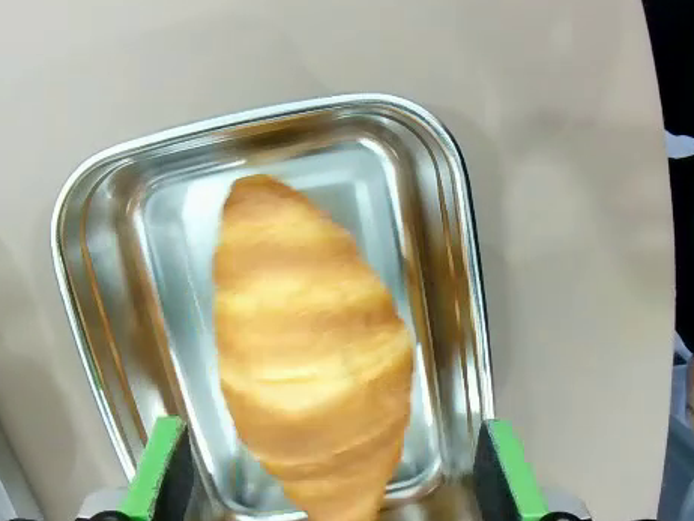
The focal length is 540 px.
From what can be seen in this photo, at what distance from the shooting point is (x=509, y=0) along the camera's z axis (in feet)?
0.646

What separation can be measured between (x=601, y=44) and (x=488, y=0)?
0.053 metres

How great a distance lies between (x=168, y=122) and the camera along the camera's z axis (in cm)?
19.8

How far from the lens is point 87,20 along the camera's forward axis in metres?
0.186

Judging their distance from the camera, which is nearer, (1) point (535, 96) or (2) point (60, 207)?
(2) point (60, 207)

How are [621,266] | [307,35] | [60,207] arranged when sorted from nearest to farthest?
[60,207] → [307,35] → [621,266]

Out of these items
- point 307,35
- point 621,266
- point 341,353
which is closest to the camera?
point 341,353

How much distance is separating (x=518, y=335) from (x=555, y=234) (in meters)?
0.046

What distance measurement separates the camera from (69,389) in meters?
0.218

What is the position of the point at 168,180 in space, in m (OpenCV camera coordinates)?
(-0.066, -0.030, 0.194)

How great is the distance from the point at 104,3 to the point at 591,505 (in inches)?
13.12

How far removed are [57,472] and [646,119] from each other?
320 mm

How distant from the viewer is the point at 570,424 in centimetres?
24.0

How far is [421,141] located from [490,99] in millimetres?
60

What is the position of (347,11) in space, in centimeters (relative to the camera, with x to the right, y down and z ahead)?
(0.1, -9.5, 19.4)

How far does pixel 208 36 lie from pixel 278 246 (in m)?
0.088

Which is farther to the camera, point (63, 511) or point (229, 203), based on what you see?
point (63, 511)

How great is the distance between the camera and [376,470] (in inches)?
7.56

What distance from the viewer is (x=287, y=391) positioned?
17.2cm

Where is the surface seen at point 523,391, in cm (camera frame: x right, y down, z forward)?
(8.0, 5.9, 23.3)

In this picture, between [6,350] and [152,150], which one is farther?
[6,350]

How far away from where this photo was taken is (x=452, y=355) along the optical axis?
19.5 centimetres

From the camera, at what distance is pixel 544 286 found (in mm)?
223
